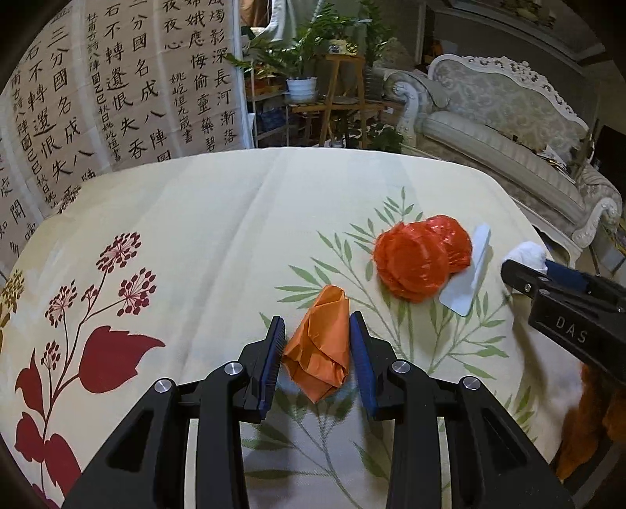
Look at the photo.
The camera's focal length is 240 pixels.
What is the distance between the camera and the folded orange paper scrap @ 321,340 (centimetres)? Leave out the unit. 10.6
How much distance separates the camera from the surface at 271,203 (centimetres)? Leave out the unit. 20.9
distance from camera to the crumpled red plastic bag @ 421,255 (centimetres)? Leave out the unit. 11.8
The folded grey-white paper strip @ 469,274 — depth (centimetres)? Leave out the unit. 14.7
